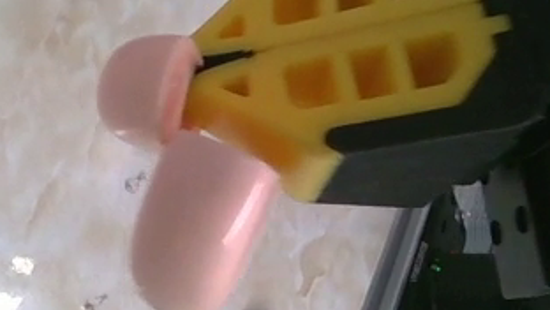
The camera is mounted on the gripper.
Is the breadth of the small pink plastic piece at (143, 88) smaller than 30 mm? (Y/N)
Y

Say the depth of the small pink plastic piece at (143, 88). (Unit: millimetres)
The z-distance from the camera to the small pink plastic piece at (143, 88) is 120 mm.

